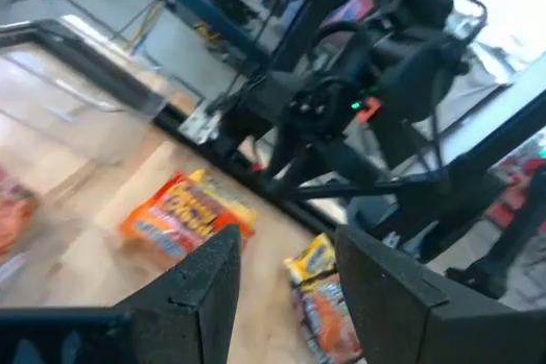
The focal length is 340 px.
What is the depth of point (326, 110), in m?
0.349
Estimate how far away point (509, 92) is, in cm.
379.7
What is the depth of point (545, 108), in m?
0.511
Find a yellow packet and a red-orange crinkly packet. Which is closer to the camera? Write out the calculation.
Yellow packet: at (312, 263), depth ≈ 55.7 cm
Red-orange crinkly packet: at (180, 217), depth ≈ 41.9 cm
Depths: 41.9 < 55.7
Closer to the camera: red-orange crinkly packet
